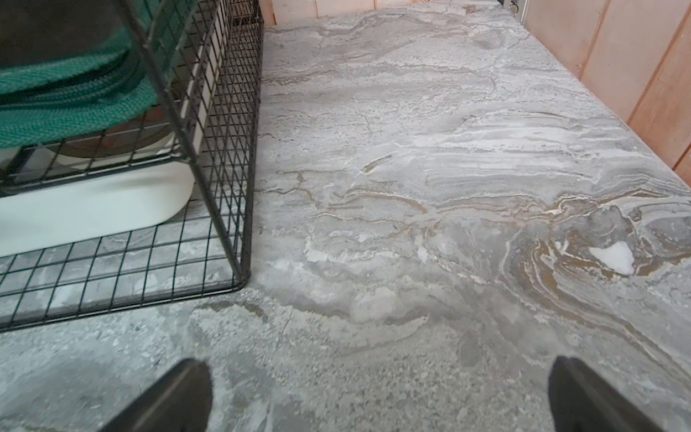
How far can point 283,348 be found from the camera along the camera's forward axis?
0.19m

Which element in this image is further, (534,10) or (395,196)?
(534,10)

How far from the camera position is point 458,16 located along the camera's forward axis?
0.38 meters

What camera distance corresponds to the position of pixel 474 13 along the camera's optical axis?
0.38 meters

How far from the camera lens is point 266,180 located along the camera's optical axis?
0.27 m

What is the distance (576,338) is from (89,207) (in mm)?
265

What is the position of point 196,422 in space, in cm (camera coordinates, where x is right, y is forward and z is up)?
(-3.5, 10.0, -4.5)

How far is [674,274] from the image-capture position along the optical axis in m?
0.19

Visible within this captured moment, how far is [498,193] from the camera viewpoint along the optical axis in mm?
233

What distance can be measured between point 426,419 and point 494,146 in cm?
17.5

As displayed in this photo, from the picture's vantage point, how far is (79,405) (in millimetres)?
193

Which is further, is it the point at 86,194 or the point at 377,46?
the point at 377,46

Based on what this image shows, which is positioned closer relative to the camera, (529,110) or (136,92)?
(136,92)

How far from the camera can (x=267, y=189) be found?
10.19 inches

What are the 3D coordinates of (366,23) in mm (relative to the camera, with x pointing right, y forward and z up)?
(24, 387, 198)

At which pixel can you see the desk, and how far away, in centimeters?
(446,182), 24.3 centimeters

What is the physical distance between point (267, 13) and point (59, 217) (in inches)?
12.41

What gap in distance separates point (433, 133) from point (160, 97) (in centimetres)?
19.2
